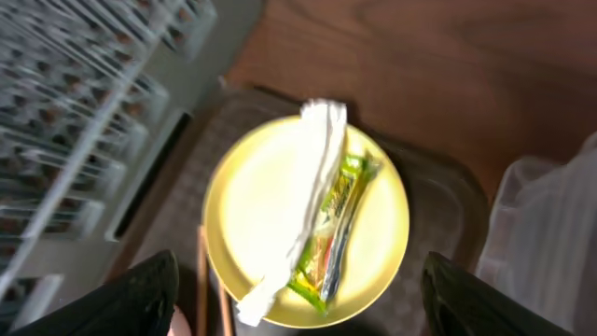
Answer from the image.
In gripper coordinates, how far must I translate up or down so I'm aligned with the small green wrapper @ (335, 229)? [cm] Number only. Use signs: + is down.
+9.0

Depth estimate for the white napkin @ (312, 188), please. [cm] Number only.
25.8

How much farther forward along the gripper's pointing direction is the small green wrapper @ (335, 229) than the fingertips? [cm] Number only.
14.9

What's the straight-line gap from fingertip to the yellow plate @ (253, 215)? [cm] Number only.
20.8

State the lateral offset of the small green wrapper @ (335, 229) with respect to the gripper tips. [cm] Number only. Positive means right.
+3.4

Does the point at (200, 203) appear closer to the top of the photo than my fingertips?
yes

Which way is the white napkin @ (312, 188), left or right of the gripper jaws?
right

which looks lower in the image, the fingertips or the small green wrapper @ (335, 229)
the fingertips

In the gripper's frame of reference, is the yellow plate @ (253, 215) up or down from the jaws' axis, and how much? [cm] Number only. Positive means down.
+9.6

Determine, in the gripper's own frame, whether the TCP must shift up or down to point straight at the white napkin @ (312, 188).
down

